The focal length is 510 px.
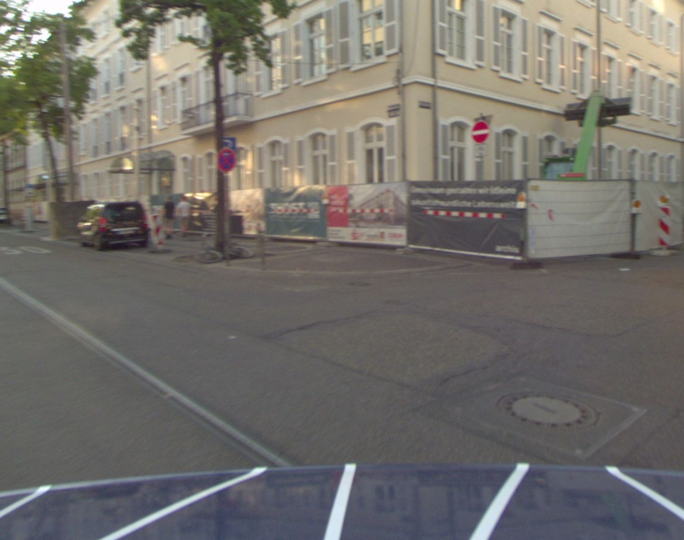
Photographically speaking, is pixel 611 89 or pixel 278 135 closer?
pixel 278 135

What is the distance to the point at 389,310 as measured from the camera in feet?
25.7

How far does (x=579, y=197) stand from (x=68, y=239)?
23.3 m

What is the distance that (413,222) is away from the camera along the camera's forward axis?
13.6 metres

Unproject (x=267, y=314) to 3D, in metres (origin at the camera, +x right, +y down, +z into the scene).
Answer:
(-1.10, 0.63, 7.75)

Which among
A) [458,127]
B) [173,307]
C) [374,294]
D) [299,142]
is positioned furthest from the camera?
[299,142]

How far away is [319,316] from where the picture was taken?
24.6 ft

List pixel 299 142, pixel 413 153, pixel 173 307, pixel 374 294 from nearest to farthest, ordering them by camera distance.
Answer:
1. pixel 173 307
2. pixel 374 294
3. pixel 413 153
4. pixel 299 142

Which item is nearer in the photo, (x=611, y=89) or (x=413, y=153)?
(x=413, y=153)

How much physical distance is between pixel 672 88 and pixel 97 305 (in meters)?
30.7

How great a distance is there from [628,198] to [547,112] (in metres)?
7.51

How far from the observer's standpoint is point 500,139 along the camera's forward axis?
1650 cm

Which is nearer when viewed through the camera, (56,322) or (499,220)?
(56,322)

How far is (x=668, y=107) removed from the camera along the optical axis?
26.8m

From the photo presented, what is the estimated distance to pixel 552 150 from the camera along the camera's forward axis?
19375mm

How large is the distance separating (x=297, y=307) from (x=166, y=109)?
23120 millimetres

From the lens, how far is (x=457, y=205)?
12.4 meters

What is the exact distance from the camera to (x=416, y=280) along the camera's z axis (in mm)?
10844

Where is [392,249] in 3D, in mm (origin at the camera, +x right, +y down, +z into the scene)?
(1491, -664, 15119)

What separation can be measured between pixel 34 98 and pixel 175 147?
743 cm

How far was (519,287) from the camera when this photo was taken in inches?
375

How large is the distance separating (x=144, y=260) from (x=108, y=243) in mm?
3219

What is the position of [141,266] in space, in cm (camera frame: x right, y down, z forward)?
(-556, -15, 1431)
